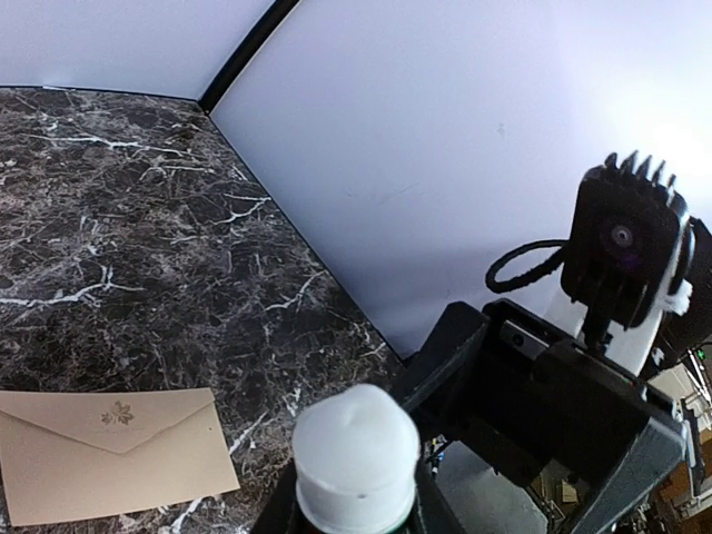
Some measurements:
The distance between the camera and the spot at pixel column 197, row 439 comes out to 12.7 in.
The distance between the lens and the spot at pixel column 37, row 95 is 15.8 in.
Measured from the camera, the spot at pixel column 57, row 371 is 10.3 in away.
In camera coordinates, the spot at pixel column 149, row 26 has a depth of 20.1 in.
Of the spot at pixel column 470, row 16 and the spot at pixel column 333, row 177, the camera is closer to the spot at pixel column 470, row 16.
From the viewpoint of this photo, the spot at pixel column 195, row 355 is 15.3 in away.
